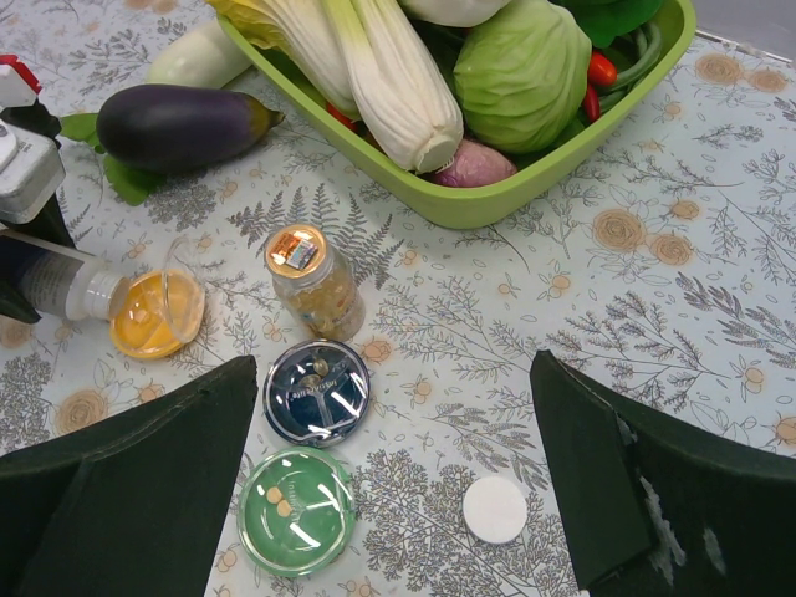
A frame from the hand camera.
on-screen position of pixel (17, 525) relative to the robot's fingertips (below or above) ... below
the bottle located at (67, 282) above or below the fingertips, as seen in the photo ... above
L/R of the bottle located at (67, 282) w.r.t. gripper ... left
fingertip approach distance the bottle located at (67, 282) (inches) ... 5.6
